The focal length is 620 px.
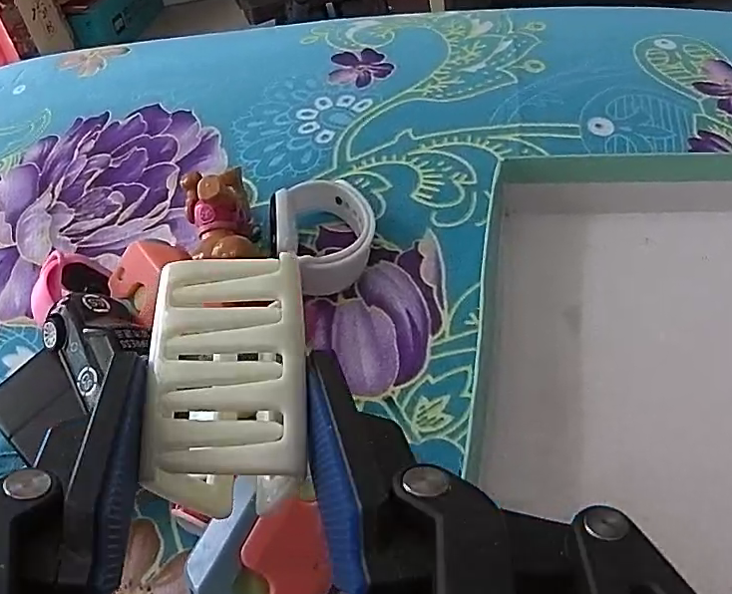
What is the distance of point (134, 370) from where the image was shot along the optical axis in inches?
4.11

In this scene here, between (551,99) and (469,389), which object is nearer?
(469,389)

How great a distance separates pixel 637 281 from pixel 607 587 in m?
0.20

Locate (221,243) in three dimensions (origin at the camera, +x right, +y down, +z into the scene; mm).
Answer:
(-58, -21, 240)

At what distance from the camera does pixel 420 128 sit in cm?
32.3

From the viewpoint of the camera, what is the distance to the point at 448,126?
0.32 m

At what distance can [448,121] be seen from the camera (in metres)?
0.32

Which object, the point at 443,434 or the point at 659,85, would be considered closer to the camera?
the point at 443,434

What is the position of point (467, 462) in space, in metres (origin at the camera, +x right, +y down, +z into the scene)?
(0.031, 0.048, 0.172)

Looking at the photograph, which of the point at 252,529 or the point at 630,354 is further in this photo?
the point at 630,354

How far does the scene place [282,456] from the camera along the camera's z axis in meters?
0.10

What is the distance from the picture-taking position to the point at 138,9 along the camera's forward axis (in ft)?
4.98

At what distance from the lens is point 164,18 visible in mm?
1579

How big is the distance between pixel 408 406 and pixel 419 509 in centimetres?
14.6

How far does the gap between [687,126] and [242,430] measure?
295mm

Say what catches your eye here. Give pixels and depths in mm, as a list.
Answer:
- flowered teal cloth [419, 84]: 347 mm

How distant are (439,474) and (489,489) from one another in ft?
0.39

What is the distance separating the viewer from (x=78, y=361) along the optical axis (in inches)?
7.65
